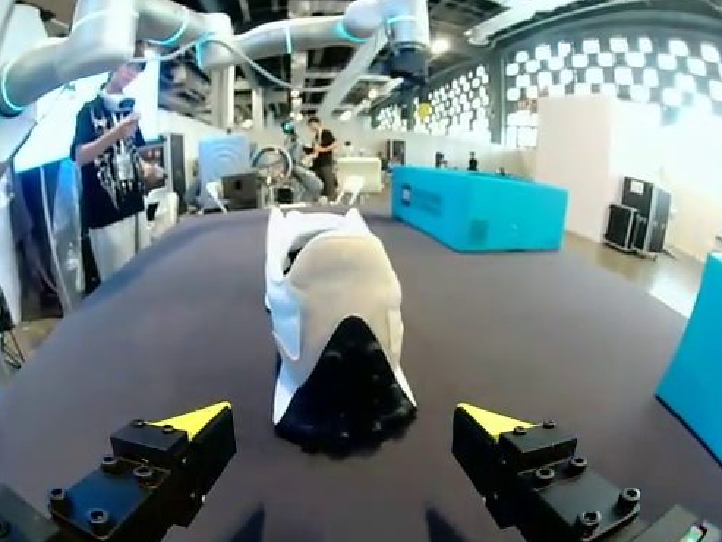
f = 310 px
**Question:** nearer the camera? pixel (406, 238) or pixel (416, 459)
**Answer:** The closer one is pixel (416, 459).

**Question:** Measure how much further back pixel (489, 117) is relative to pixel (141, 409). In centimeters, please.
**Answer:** 558.6 centimetres, approximately.

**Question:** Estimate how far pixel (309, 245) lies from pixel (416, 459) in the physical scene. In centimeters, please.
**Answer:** They're about 13.6 centimetres apart.

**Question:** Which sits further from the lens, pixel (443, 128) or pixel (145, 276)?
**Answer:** That would be pixel (443, 128).

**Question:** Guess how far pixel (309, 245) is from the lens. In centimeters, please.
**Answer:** 14.9 centimetres from the camera.

